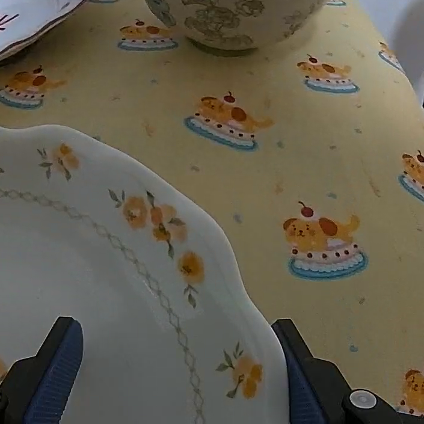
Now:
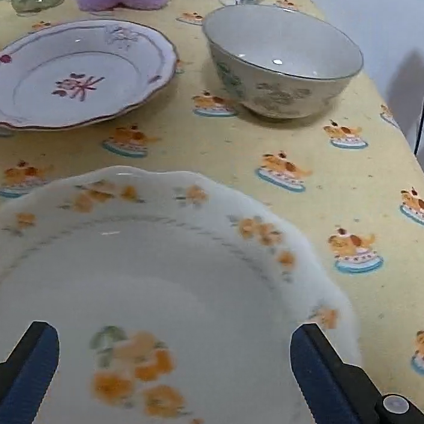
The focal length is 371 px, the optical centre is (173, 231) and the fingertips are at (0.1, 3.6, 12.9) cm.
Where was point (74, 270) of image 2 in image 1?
out of view
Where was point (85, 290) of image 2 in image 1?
out of view
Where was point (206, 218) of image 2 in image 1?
[79, 193]
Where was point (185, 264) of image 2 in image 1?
[50, 262]
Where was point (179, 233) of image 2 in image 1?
[46, 216]
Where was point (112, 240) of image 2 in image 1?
out of view
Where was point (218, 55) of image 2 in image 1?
out of view
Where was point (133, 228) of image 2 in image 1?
out of view
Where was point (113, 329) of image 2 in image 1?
out of view
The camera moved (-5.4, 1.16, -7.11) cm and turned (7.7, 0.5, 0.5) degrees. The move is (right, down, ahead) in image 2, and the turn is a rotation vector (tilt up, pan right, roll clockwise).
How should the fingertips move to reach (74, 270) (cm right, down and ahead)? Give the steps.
In image 1: out of view, so can't triangulate
Estimated depth ≈ 20.0 cm
Right of the camera ≈ -5.5 cm
Down from the camera ≈ 2.2 cm
From the fingertips = (right, down, depth) - fingertips = (-5.5, 2.2, 20.0) - (0.1, 3.6, 12.9) = (-5.6, -1.4, 7.1) cm
Would closing now pinch that exact spot? no
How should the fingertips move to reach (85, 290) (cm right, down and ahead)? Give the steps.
In image 1: out of view, so can't triangulate
Estimated depth ≈ 19.5 cm
Right of the camera ≈ -4.8 cm
Down from the camera ≈ 3.2 cm
From the fingertips = (right, down, depth) - fingertips = (-4.8, 3.2, 19.5) - (0.1, 3.6, 12.9) = (-4.9, -0.4, 6.6) cm
Would closing now pinch that exact spot? no
